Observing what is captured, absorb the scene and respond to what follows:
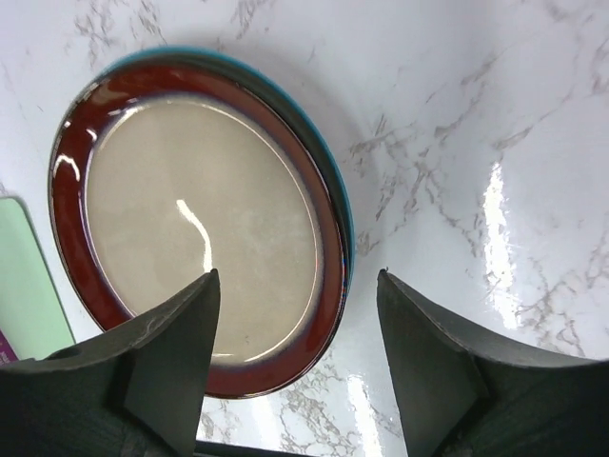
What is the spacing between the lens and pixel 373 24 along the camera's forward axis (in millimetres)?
173

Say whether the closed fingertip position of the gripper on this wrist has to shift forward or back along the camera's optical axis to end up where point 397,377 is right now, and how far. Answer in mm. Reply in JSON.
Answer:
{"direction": "back", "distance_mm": 28}

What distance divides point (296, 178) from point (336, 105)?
4.4 cm

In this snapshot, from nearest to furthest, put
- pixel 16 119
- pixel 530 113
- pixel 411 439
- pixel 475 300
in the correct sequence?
pixel 411 439
pixel 530 113
pixel 475 300
pixel 16 119

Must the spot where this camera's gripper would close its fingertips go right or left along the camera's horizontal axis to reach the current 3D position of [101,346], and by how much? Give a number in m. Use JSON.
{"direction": "left", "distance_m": 0.042}

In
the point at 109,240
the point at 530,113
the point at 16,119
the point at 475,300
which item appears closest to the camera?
the point at 530,113

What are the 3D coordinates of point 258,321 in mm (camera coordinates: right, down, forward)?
(-27, 56, 226)

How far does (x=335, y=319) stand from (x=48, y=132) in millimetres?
245

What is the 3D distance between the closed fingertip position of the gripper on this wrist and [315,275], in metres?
0.052

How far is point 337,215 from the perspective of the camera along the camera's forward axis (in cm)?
17.2

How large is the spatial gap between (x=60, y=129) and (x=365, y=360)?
0.753ft

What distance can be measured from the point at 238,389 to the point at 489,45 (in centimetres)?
22.9

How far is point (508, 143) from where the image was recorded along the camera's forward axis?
16.8cm

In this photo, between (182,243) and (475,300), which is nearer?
(475,300)

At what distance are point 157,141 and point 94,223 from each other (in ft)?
0.264

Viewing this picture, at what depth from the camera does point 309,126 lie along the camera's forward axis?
173 millimetres

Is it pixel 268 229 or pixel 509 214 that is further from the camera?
pixel 268 229

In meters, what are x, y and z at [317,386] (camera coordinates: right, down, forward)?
(0.010, 0.106, 0.251)

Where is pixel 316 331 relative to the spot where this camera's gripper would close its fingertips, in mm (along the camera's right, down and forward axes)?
(9, 35, 54)

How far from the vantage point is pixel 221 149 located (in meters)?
0.200

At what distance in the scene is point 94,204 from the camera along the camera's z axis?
0.793 feet

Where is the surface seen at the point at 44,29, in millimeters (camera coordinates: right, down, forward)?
(-169, -131, 240)

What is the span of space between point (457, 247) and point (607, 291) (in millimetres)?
69

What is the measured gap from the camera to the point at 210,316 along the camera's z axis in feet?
0.439

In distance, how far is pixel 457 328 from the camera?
8.8 cm

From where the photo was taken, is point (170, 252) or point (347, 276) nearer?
point (347, 276)

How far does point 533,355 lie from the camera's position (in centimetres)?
6.9
